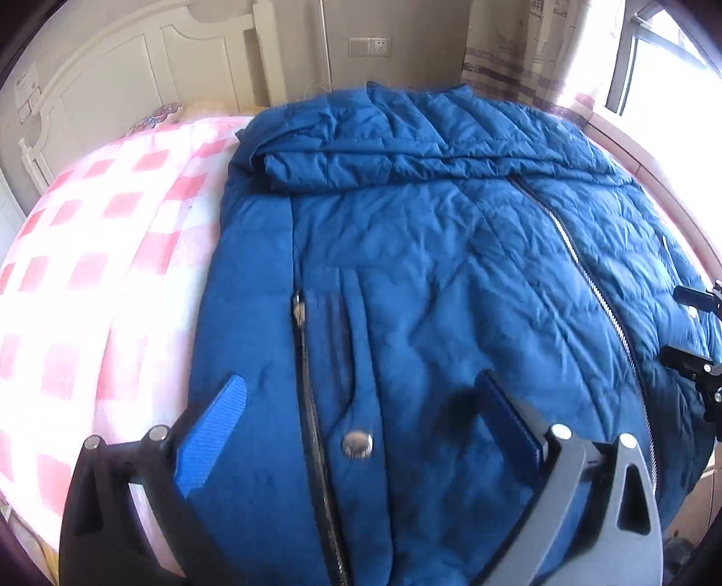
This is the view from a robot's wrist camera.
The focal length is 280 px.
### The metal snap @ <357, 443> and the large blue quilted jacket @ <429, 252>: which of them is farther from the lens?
The large blue quilted jacket

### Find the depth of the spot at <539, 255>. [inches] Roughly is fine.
6 inches

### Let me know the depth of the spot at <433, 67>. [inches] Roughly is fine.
32 inches

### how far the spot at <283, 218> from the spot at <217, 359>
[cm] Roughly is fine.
10 centimeters

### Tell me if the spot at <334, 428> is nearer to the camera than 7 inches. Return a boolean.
True

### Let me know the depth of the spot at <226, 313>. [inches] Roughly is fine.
5 inches

